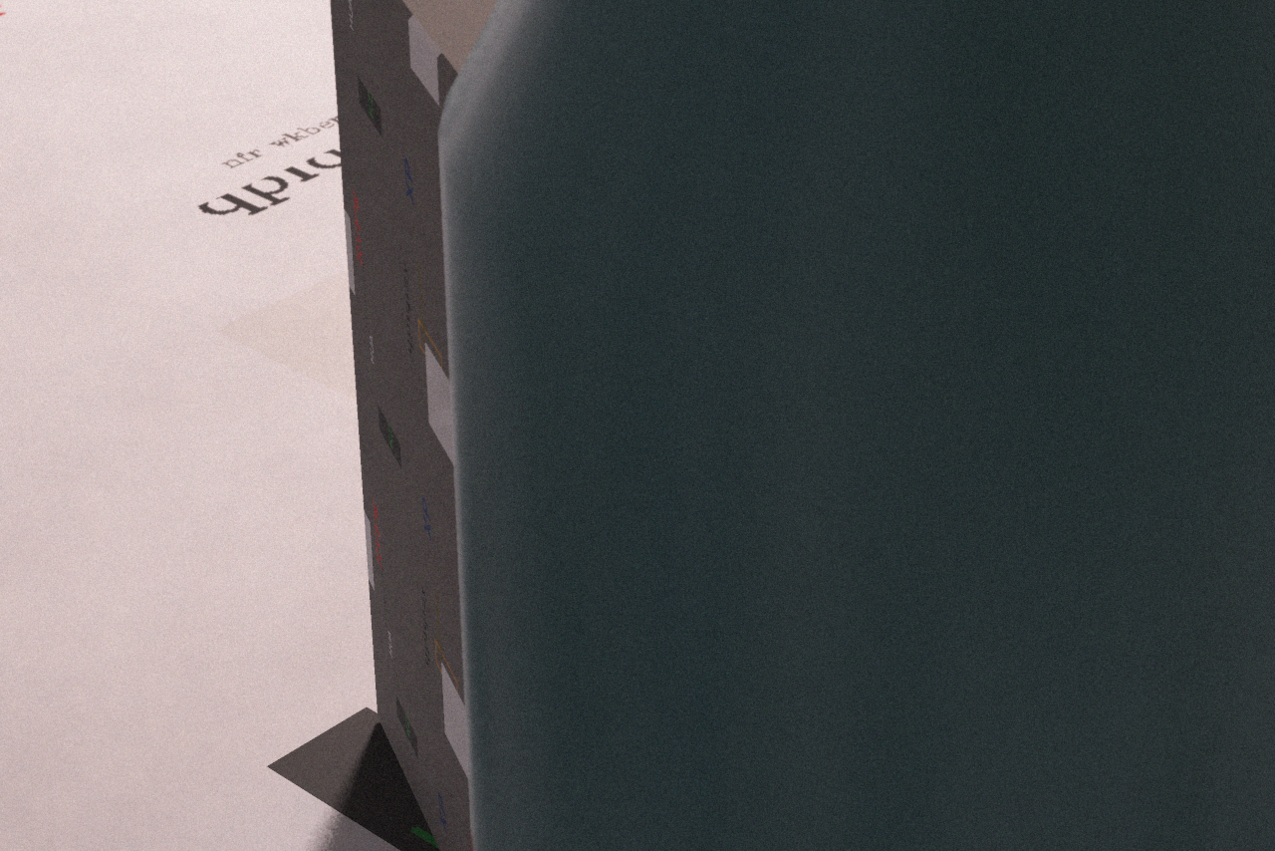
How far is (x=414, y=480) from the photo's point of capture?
48.5 centimetres

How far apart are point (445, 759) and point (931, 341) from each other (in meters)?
0.307

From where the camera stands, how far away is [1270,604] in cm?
22.8

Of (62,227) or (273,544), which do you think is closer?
(273,544)

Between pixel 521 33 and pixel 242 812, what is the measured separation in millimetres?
327

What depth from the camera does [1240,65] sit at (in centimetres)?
21.2

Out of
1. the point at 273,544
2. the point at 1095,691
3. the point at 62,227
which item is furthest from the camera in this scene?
the point at 62,227

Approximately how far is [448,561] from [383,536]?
0.168ft

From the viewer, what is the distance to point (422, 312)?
45.6 cm

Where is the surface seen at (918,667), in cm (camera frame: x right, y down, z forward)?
(2.2, 1.9, 22.2)

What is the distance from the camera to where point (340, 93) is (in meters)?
0.486

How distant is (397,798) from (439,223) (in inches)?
5.77

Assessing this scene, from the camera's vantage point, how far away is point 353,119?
0.480 m

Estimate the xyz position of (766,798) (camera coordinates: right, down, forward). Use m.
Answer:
(0.011, 0.031, 0.232)

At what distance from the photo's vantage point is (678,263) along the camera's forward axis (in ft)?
0.701

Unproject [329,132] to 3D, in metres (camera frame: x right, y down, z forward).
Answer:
(-0.088, -0.084, 0.802)

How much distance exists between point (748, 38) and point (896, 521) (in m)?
0.039

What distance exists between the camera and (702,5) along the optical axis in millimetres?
214

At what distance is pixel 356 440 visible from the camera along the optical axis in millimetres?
653

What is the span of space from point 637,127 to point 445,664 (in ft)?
0.921

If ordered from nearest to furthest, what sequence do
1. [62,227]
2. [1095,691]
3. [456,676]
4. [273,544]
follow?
[1095,691] → [456,676] → [273,544] → [62,227]

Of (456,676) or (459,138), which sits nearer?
(459,138)

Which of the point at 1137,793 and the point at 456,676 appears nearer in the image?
the point at 1137,793
